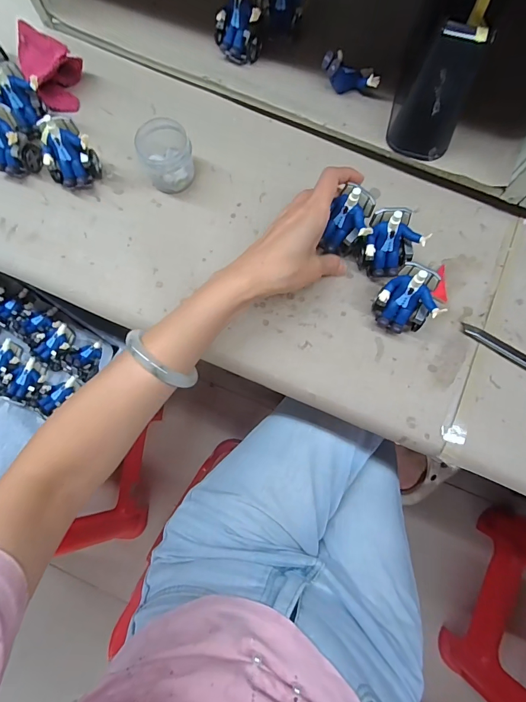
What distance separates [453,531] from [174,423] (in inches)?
31.58

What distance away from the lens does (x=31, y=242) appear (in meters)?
0.384

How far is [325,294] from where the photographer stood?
36.6 cm

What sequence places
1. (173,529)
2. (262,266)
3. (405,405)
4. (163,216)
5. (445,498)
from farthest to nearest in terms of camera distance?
(445,498) → (173,529) → (163,216) → (405,405) → (262,266)

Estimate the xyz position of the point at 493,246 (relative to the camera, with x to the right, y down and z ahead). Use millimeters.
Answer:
(235, -106, 376)

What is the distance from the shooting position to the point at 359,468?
0.467 metres

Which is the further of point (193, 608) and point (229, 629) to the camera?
point (193, 608)

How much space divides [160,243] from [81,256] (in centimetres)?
8.2

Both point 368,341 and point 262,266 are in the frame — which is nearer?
point 262,266

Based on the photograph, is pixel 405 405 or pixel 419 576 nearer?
pixel 405 405

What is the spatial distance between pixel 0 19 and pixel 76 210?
0.324 meters

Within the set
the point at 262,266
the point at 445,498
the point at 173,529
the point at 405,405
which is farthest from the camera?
the point at 445,498

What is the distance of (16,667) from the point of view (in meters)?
0.851

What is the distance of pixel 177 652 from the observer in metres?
0.312

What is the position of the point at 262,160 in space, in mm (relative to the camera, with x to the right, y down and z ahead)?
(0, -209, 406)

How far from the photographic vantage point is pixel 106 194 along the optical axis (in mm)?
400

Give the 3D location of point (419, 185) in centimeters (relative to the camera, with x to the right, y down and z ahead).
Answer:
(17.0, -17.9, 39.9)

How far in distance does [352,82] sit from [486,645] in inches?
42.81

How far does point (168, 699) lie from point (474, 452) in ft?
1.034

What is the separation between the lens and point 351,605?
0.398m

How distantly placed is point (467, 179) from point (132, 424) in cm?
39.0

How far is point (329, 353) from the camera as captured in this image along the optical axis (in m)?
0.352

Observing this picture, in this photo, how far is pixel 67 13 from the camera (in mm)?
451
